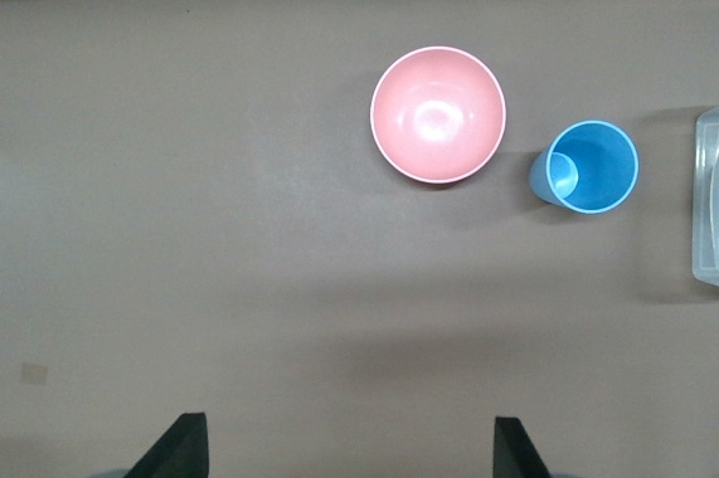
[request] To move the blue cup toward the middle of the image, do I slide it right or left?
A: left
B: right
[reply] A
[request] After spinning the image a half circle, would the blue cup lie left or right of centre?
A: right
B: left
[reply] B
